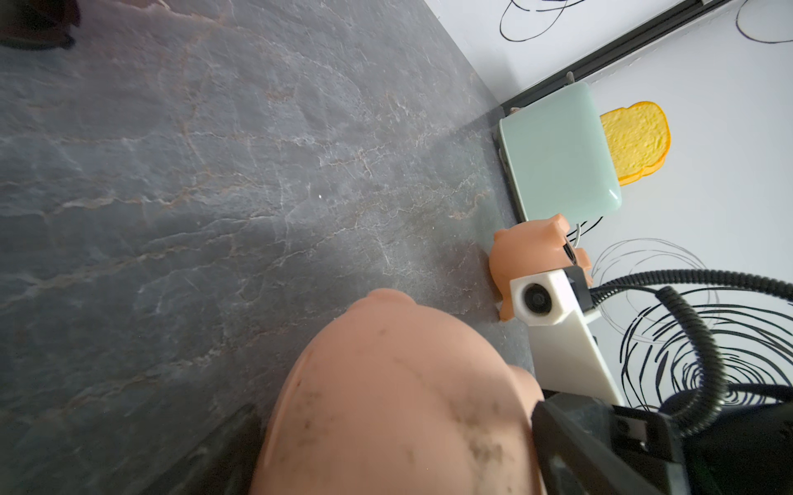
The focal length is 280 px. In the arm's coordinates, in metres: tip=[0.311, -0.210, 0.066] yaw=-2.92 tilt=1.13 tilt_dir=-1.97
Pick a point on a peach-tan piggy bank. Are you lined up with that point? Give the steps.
Peach-tan piggy bank: at (403, 411)
Going straight down, the gripper lands at: (394, 407)
Gap right in the picture ~ -0.017 m (as if seen from straight overhead; perspective puts the point's pixel right of the landing spot)
Gap up in the picture ~ 0.002 m
Picture right, in the arm's axes = (cos(yaw), sin(yaw)) = (cos(-2.92), sin(-2.92)) = (-0.976, -0.220)
Picture up, in the arm's axes = (-sin(yaw), cos(yaw)) = (0.220, -0.976)
Move = gap right * picture right + gap up * picture up = -0.017 * (-0.976, -0.220) + 0.002 * (0.220, -0.976) = (0.017, 0.002) m
Goal = tip + move = (0.311, -0.210) + (0.017, 0.002) = (0.328, -0.208) m
Length of the move = sqrt(0.017**2 + 0.002**2) = 0.017 m
Lined up (within 0.02 m)? 0.017 < 0.02, so yes
